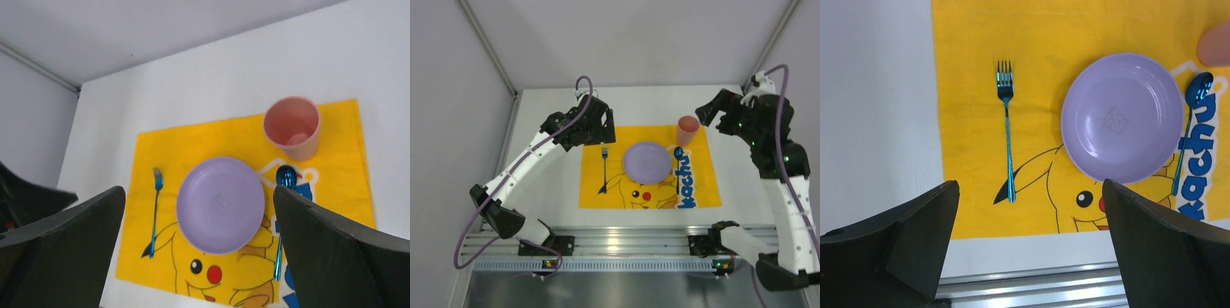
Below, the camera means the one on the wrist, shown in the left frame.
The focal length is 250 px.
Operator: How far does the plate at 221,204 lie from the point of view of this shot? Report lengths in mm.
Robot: 531 millimetres
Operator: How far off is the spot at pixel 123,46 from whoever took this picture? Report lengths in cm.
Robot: 76.0 centimetres
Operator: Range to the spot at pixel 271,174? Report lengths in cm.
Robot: 50.2 centimetres
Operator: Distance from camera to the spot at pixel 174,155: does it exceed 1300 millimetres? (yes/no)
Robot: No
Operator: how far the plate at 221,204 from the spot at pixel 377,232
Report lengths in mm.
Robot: 453 millimetres
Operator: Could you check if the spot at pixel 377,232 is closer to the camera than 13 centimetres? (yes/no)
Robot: Yes
